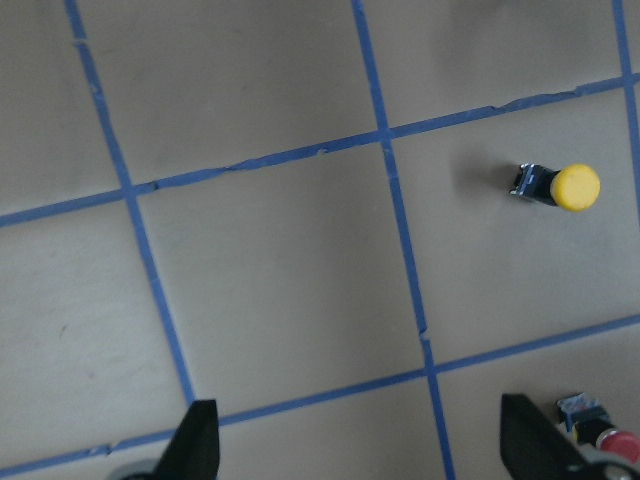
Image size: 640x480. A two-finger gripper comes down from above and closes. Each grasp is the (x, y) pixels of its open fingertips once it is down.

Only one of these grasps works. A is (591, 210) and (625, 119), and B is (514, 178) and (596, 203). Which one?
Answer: B

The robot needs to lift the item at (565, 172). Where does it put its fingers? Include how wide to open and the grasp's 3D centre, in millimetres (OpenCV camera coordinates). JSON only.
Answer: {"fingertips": [[552, 220], [563, 151]], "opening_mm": 60, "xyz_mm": [202, -46, 398]}

